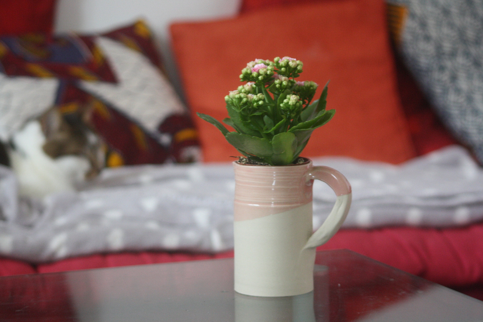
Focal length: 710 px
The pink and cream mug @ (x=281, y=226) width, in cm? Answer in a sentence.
The pink and cream mug @ (x=281, y=226) has a width of 10.4 cm.

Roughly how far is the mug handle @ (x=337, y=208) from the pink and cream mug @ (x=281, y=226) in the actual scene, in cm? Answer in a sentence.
Between the mug handle @ (x=337, y=208) and the pink and cream mug @ (x=281, y=226), the distance is 6.5 cm.

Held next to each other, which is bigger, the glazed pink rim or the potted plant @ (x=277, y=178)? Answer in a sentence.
Measured along its longest side, the larger of the glazed pink rim and the potted plant @ (x=277, y=178) is the potted plant.

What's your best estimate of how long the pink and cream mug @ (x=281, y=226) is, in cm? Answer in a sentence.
Taking its longest dimension, the pink and cream mug @ (x=281, y=226) measures about 14.7 cm.

